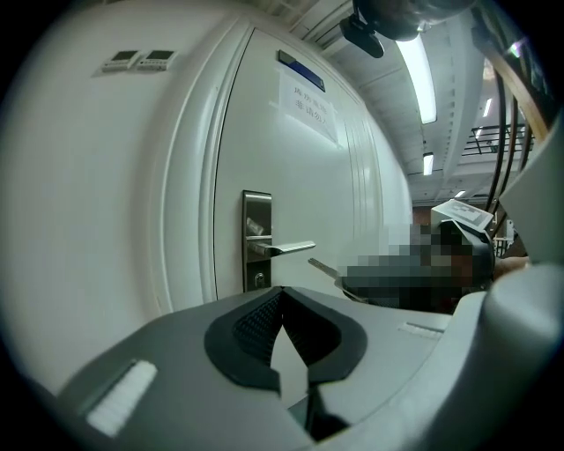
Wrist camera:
Need the farther of the surface at (x=375, y=128) and the surface at (x=278, y=158) from the camera. Tell me briefly.
I'd go with the surface at (x=375, y=128).
is the surface at (x=185, y=195) behind the surface at (x=285, y=267) depth-wise
Write 1 for yes and 0 for no.
0
What's the range from the camera to the surface at (x=380, y=207) (m)? Tell me briefly.
Roughly 0.773m from the viewpoint.
What distance separates the surface at (x=238, y=123) from the surface at (x=375, y=128) (m)? Tell me briefly.
The distance is about 1.370m.
Depth reading at the surface at (x=294, y=206) (m)? Tell me briefly.
Close to 0.356m.
Tell me the distance between the camera and the surface at (x=238, y=123). Measure in m. Tell me briefly.
0.262m or so.
